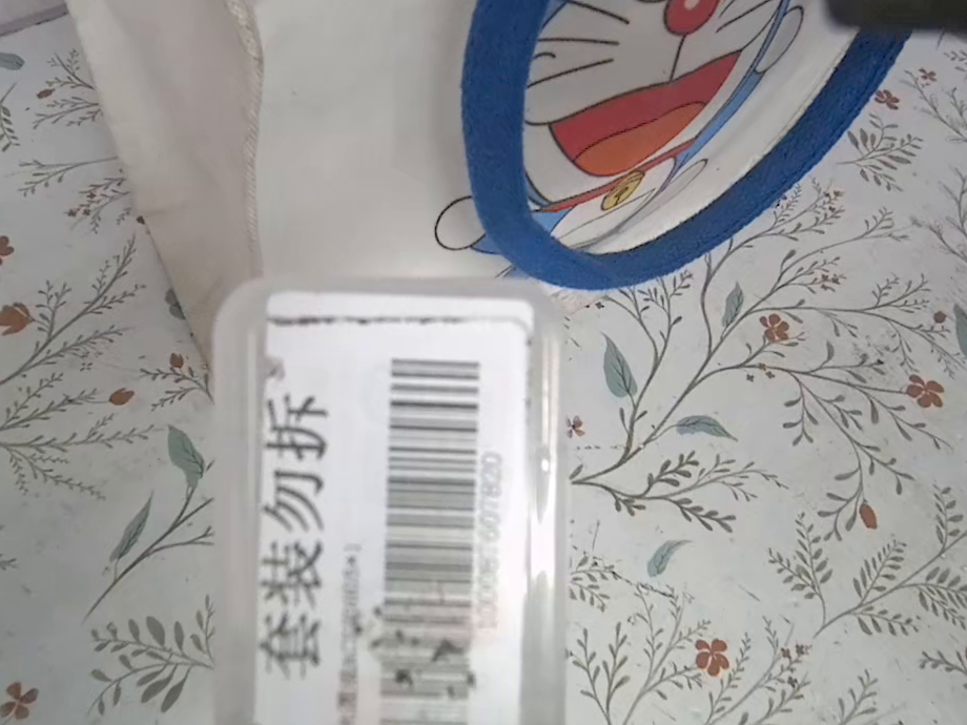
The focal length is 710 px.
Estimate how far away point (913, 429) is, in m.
0.331
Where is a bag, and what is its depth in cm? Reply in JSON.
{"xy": [461, 37], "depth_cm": 16.9}
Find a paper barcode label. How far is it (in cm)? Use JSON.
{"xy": [391, 554], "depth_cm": 7.2}
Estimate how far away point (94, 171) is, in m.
0.358
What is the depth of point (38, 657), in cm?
25.6
